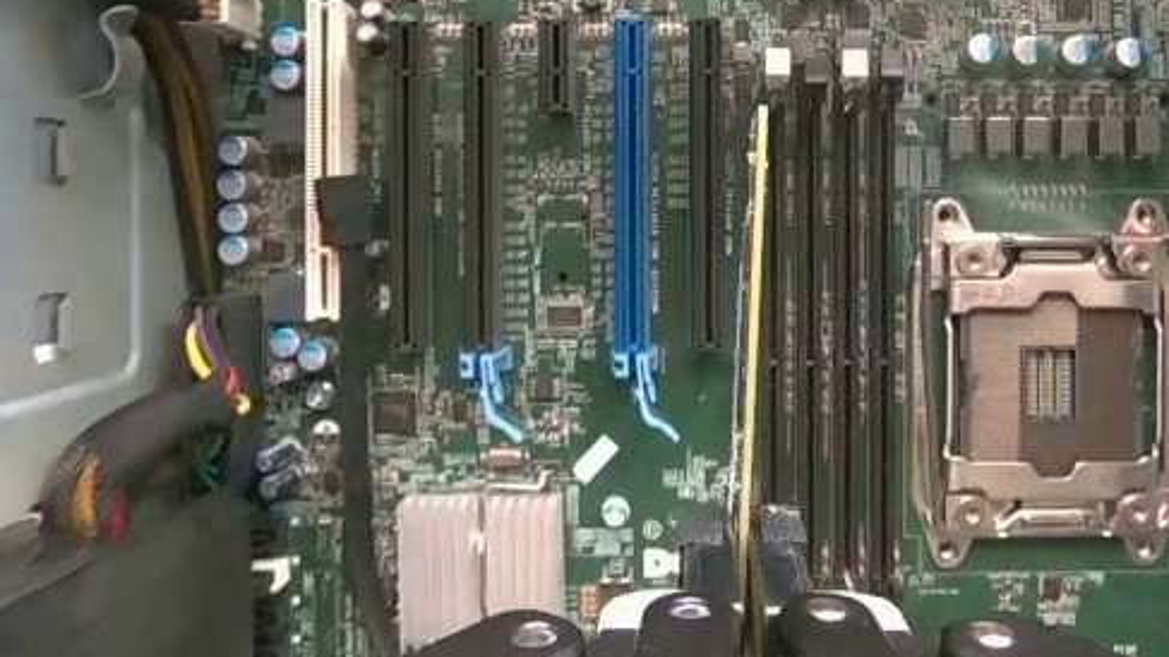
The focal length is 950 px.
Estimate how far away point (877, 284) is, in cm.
26.1
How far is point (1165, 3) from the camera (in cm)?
26.5
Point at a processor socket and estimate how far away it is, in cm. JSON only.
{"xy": [1054, 384], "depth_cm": 26.2}
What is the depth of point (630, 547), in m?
0.264
